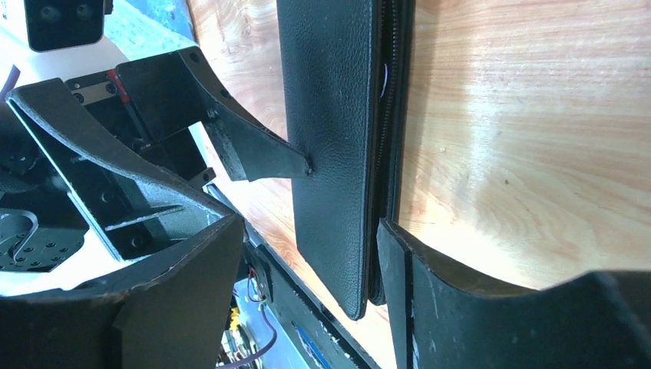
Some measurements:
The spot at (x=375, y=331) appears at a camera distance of 258mm.
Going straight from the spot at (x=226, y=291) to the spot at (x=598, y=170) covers 129mm.
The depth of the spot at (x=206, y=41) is 455mm.
